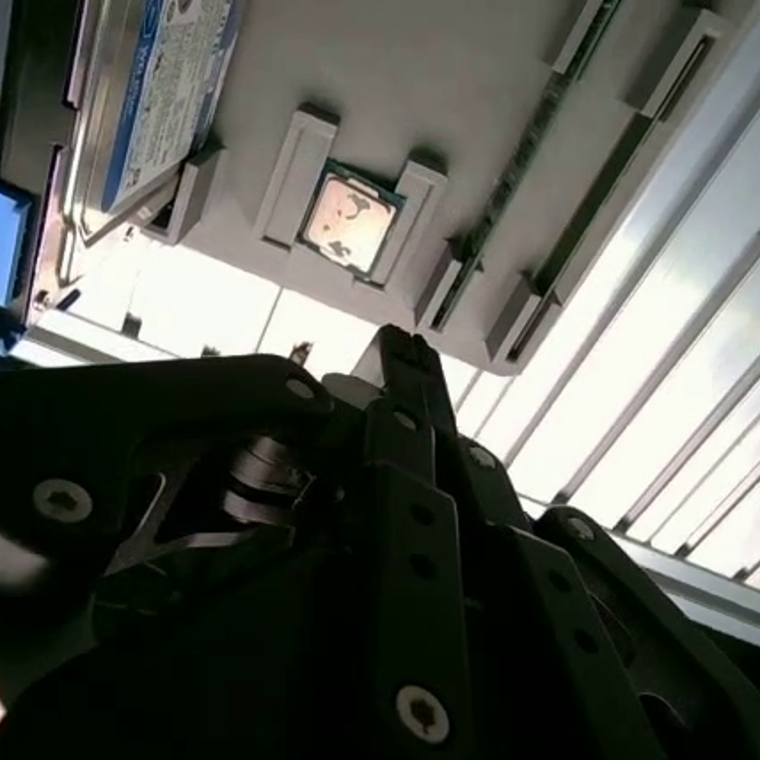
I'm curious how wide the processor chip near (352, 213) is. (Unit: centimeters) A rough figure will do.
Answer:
3 cm
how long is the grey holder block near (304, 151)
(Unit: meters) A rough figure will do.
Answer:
0.05 m
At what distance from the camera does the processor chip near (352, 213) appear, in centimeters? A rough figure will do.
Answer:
29 cm
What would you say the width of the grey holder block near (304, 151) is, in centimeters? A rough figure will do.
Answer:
2 cm
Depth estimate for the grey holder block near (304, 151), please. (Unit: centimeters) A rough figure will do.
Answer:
28 cm
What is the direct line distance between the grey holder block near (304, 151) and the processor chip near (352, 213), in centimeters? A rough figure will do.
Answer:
3 cm
